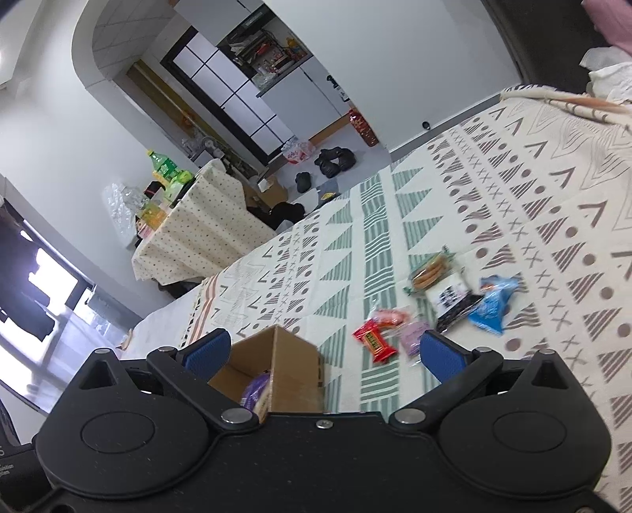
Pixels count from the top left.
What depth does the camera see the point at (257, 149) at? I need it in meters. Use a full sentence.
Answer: From the lens, the point at (257, 149) is about 3.28 m away.
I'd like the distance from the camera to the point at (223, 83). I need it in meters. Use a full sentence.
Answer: From the lens, the point at (223, 83) is about 2.69 m away.
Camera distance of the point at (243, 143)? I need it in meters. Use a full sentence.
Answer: The point at (243, 143) appears at a camera distance of 3.21 m.
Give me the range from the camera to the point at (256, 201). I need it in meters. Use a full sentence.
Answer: The estimated depth of the point at (256, 201) from the camera is 2.16 m.
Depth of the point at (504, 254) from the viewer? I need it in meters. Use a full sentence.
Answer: The distance between the camera and the point at (504, 254) comes out to 0.31 m.
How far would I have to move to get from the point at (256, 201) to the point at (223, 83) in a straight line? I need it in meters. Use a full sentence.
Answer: As the crow flies, the point at (256, 201) to the point at (223, 83) is 1.70 m.
